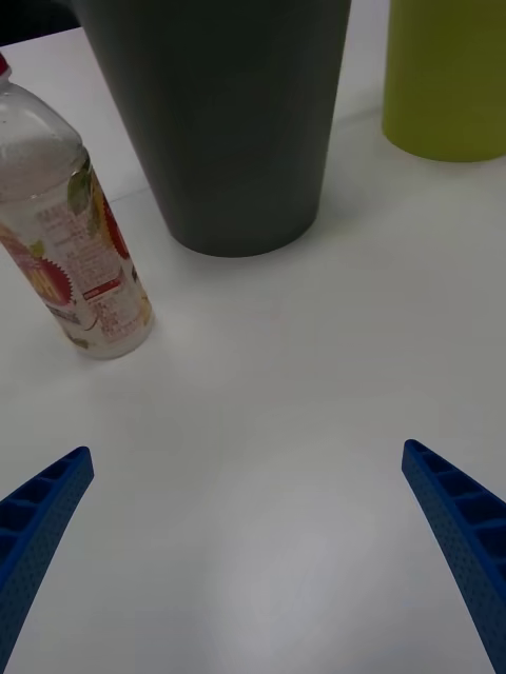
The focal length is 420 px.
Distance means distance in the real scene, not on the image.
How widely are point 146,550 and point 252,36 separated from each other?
11.73 inches

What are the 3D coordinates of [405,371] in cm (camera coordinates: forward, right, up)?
(29.0, 10.8, -2.3)

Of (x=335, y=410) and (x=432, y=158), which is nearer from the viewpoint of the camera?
(x=335, y=410)

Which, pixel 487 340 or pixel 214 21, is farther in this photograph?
pixel 487 340

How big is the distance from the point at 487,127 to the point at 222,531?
1.427ft

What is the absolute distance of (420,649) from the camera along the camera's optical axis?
199mm

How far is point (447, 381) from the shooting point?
283 mm

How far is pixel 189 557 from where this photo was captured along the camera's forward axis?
0.233m

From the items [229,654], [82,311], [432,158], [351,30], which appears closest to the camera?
[229,654]

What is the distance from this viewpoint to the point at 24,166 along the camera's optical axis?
200 mm

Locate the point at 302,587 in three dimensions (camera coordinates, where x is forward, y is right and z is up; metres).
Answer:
(0.219, 0.027, -0.132)

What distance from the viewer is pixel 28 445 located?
0.283 metres

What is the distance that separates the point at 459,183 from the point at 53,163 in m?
0.375

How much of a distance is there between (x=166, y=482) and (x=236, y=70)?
0.834ft

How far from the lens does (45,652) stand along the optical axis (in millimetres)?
213

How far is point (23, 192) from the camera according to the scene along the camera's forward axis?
206 millimetres

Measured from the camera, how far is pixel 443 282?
335 millimetres

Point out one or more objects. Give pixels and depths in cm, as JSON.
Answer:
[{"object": "bottle", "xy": [69, 254], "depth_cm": 24.1}]
